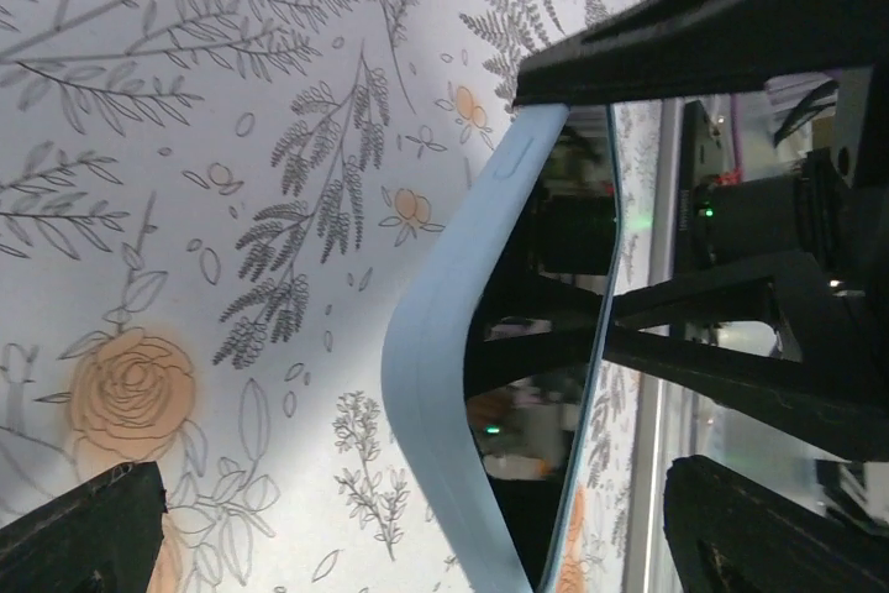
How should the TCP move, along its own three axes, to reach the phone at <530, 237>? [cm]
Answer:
2.3 right, 3.7 up and 2.8 forward
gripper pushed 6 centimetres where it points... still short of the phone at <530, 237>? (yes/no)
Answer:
No
